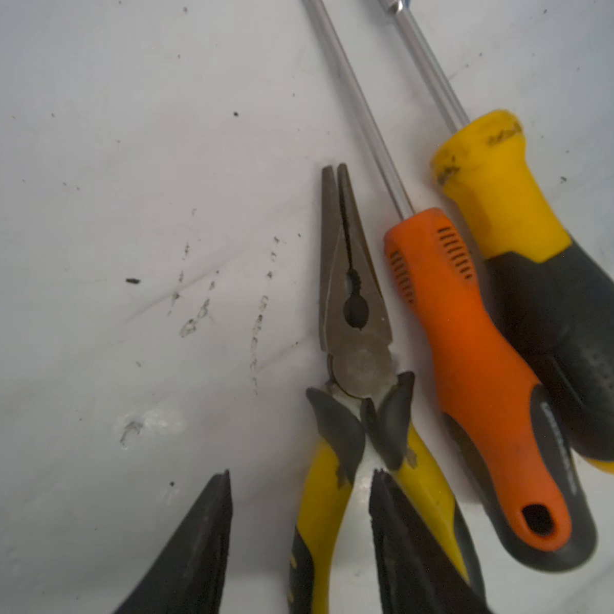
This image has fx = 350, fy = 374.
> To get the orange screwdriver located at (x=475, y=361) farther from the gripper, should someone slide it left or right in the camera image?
right
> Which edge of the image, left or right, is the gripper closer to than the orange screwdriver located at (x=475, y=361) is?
left
